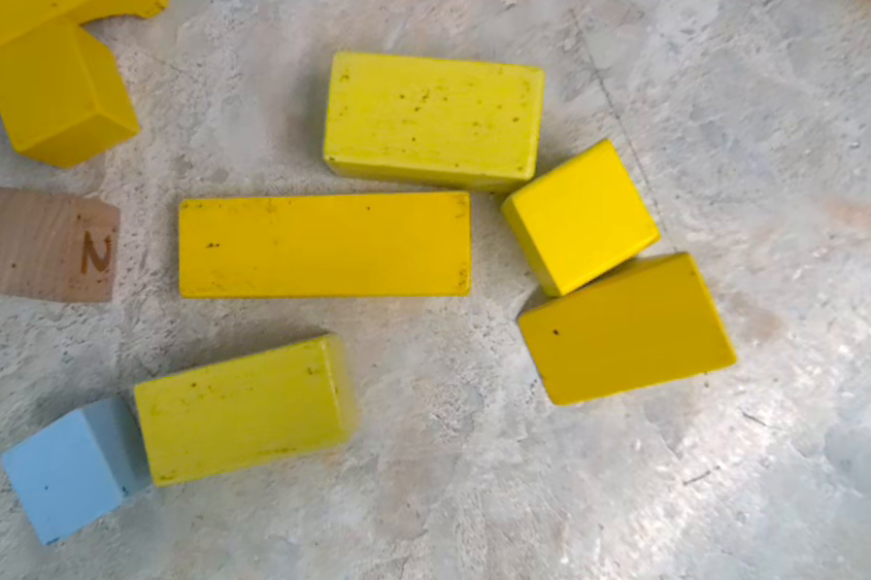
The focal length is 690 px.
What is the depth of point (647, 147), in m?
0.21
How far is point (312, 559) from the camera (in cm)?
22.2
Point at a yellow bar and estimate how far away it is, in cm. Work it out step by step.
Position in the image: (427, 121)
Endpoints: (328, 110), (538, 132)
Size in the image = √((538 − 328)² + (132 − 110)²) = 211 px
True size ≈ 5.8 cm
Depth = focal length × true size ÷ size in the image = 690 × 5.8 ÷ 211 = 19.0 cm
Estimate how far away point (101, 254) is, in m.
0.22
